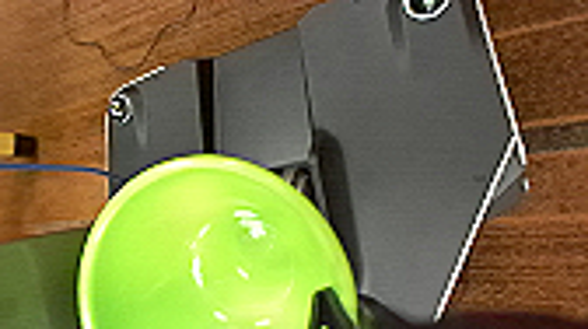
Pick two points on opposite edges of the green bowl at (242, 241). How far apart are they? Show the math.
Physical size ≈ 9.9 cm
Endpoints: (89, 241), (337, 241)
Apparent size = 337 − 89 = 248 px
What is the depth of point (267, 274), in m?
0.154
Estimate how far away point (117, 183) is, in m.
0.574
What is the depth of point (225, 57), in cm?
57.8
